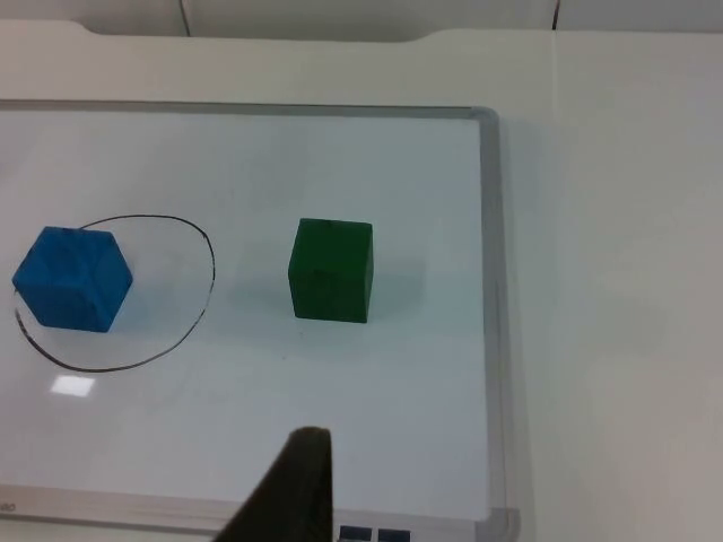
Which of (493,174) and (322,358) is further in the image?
(493,174)

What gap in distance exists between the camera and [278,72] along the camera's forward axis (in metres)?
0.678

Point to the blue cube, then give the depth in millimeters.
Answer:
[73,279], 439 millimeters

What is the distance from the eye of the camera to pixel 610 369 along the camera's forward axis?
1.445ft

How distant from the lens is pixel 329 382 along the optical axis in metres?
0.441

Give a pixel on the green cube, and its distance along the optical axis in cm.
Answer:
(330, 270), 43.2 cm

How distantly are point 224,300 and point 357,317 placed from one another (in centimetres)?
9.8

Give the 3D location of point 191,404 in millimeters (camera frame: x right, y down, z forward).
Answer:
(-106, 72, 435)

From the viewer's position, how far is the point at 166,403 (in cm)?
43.7

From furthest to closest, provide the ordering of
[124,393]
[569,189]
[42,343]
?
[569,189]
[42,343]
[124,393]

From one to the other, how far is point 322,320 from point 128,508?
0.548 feet

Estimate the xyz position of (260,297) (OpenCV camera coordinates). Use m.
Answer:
(-0.071, 0.005, 0.489)

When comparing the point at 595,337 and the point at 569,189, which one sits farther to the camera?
the point at 569,189

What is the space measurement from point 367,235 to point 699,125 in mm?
333

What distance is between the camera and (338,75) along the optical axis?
672 millimetres

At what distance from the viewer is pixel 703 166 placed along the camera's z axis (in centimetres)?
55.9

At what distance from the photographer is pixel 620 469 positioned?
15.65 inches

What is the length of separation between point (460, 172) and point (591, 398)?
0.726 feet

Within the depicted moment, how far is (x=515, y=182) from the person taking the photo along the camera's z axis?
21.99 inches
